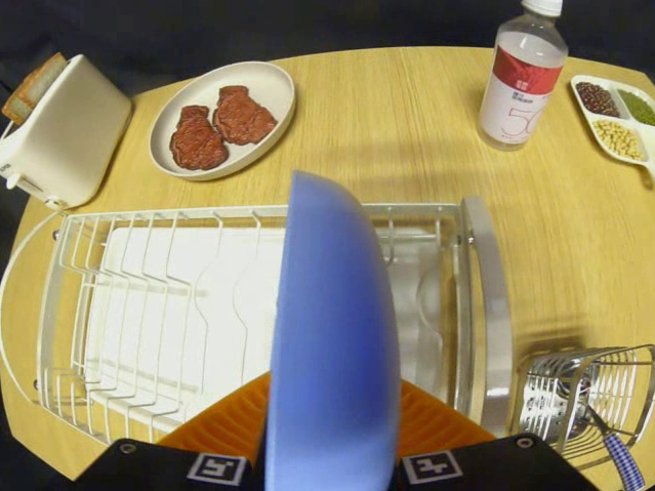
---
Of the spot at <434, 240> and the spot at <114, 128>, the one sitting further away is the spot at <114, 128>.
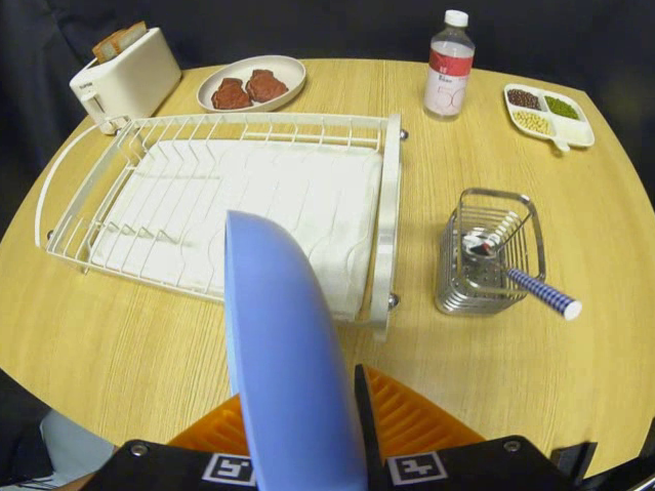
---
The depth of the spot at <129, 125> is thirty-nine centimetres.
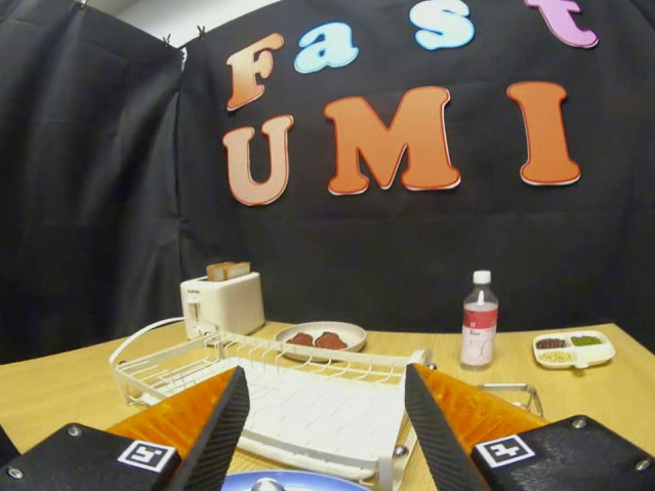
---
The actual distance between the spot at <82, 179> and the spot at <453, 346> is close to one hundred thirteen centimetres.
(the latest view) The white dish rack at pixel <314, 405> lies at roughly forty-one centimetres from the camera.
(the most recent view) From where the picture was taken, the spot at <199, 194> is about one hundred eight centimetres away.
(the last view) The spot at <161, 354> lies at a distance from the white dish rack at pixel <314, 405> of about twenty-four centimetres.
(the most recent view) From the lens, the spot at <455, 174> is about seventy-one centimetres away.
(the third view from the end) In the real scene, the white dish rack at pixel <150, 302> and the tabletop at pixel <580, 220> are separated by forty-two centimetres, point to point.
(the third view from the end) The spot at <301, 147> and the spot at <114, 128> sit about twenty-nine centimetres from each other.
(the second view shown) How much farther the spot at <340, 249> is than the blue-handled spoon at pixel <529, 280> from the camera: fourteen centimetres.
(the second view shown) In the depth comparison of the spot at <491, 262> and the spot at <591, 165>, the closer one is the spot at <491, 262>.
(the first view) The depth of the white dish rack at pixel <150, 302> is twenty-nine centimetres.
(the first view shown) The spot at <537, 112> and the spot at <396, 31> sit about twenty-eight centimetres from each other.
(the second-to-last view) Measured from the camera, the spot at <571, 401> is twenty-three centimetres away.
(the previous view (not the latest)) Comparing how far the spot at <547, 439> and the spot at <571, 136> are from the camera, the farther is the spot at <571, 136>.
